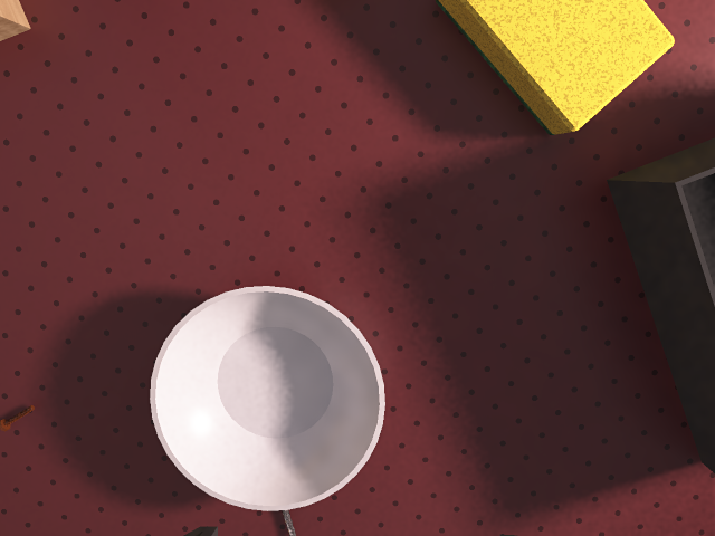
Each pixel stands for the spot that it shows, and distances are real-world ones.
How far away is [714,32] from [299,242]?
250mm

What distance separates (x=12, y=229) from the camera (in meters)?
0.357

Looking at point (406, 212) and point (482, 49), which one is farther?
point (406, 212)

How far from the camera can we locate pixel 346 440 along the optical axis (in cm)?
35.4

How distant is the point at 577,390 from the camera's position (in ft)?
1.202

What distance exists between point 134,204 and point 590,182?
255 mm

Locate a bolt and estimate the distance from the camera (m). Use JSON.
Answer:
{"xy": [288, 523], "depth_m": 0.377}

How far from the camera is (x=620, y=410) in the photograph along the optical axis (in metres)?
0.368

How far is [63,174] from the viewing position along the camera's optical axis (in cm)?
35.2

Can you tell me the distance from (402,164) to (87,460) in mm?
257

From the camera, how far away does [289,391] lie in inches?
14.36

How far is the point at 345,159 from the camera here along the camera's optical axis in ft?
1.141

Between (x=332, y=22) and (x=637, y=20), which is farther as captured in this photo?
(x=332, y=22)

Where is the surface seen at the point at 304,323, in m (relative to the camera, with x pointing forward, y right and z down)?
(0.353, -0.030, 0.031)

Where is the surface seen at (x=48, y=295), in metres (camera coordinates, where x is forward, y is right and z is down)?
(0.362, -0.178, 0.016)

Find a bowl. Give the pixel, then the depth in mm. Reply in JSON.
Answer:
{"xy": [267, 398], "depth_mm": 366}

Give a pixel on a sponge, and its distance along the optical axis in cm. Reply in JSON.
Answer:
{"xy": [562, 50], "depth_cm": 29.9}

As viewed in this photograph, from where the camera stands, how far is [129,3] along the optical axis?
33.7 cm

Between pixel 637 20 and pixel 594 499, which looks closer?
pixel 637 20

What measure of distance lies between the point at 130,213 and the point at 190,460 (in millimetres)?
142
